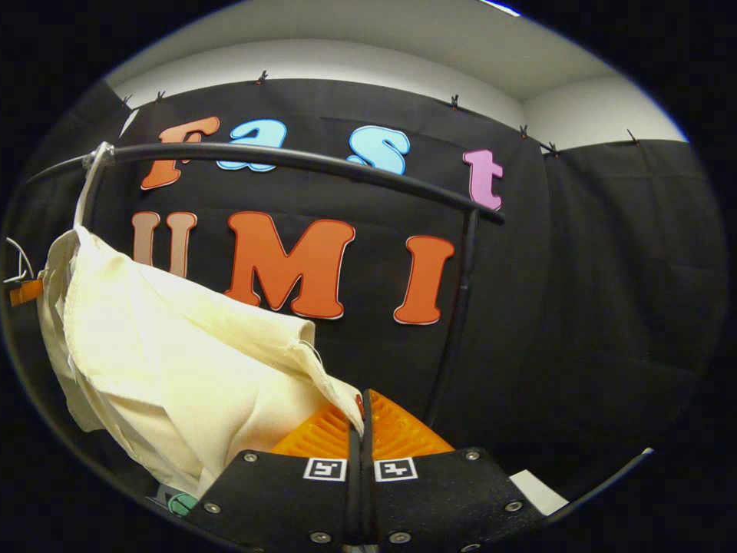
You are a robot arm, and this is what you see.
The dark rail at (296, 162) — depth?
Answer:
About 173 millimeters
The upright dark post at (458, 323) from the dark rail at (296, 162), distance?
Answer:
About 240 millimeters
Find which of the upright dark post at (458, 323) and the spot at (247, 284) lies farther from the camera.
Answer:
The spot at (247, 284)
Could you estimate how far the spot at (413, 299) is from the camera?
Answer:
About 677 millimeters
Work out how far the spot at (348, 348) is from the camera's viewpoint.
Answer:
About 648 millimeters
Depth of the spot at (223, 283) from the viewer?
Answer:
About 600 millimeters
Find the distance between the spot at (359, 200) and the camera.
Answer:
About 658 millimeters
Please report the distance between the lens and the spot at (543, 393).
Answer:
About 680 millimeters
